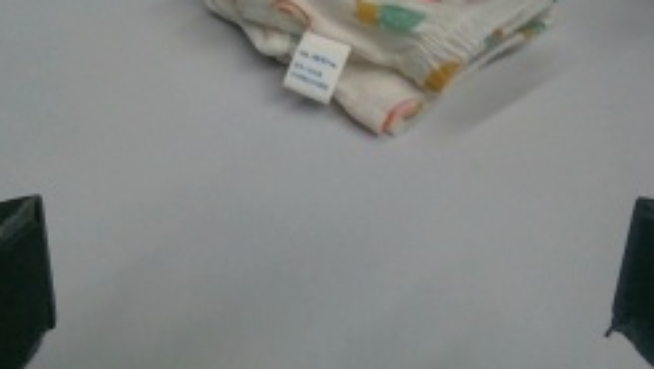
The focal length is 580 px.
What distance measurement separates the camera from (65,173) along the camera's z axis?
0.200 m

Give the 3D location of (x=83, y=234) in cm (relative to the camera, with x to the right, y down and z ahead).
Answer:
(-8.0, 1.7, 18.3)

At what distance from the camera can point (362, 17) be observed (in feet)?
0.798

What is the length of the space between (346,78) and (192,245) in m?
0.103

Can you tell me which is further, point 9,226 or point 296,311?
point 296,311

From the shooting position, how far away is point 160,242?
18.6 centimetres

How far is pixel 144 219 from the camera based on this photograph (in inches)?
7.53

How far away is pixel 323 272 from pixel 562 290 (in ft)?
0.268

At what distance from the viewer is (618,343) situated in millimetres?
189

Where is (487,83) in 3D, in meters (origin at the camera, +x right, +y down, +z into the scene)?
(0.075, -0.047, 0.277)

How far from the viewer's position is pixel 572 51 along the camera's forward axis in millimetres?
309

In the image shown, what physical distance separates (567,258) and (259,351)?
4.51 inches

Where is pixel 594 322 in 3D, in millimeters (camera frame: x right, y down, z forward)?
(86, 45, 194)

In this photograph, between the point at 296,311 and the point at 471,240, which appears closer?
the point at 296,311

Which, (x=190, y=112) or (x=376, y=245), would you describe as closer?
(x=376, y=245)

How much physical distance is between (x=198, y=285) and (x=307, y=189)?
55 millimetres

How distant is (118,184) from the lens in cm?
20.0

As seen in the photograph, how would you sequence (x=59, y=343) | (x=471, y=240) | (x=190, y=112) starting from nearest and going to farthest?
(x=59, y=343), (x=471, y=240), (x=190, y=112)

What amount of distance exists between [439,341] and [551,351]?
36mm

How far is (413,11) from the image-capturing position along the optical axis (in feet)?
0.795

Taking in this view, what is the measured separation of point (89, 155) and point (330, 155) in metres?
0.091

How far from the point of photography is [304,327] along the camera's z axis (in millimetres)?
171

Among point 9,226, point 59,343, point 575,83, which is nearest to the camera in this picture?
point 9,226
